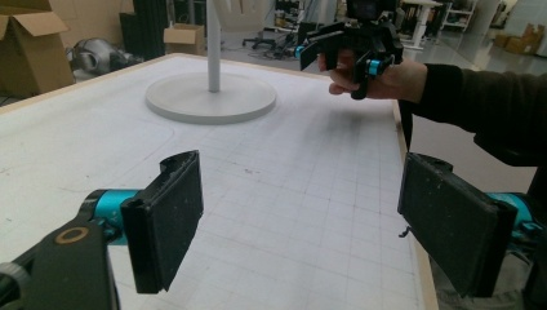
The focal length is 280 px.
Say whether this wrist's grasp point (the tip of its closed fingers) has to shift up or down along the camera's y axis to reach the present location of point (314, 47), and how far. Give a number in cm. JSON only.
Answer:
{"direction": "up", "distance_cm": 15.0}

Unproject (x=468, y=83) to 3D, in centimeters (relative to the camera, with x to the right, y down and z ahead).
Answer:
(29.5, -10.8, 41.9)

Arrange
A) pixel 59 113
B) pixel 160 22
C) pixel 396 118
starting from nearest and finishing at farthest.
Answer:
1. pixel 59 113
2. pixel 396 118
3. pixel 160 22

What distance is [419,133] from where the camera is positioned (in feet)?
6.584

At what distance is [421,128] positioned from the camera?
2098 millimetres

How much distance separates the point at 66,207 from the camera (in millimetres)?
233

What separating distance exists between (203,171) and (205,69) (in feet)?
1.239

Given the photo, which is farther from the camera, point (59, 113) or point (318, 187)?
point (59, 113)

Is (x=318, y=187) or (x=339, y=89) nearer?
(x=318, y=187)

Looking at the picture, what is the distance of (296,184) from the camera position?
286 millimetres

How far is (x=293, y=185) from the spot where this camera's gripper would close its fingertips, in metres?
0.172

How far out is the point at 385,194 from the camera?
283mm

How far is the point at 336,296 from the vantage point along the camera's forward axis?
0.610 feet

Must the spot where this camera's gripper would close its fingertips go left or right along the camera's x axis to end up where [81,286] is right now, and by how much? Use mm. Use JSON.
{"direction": "left", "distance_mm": 40}

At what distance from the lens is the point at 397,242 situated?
231 mm

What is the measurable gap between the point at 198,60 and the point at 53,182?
1.553 feet

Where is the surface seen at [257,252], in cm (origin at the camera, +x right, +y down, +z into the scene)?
(-1.2, 7.3, 21.0)

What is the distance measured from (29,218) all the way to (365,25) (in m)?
0.412

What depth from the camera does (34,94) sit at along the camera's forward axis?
1.764 meters

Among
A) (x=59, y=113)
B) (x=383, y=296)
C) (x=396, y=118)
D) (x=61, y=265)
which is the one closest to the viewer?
(x=61, y=265)

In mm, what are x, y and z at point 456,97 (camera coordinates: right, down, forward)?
(278, -87, 423)

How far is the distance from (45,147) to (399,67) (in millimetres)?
464

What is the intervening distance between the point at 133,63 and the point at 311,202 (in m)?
2.373

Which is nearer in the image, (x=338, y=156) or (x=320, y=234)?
(x=320, y=234)

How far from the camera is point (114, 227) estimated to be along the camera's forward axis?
67mm

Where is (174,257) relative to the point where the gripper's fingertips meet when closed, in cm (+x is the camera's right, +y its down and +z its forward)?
(-3.5, 1.9, -4.2)

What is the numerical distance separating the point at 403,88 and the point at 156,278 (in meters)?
0.447
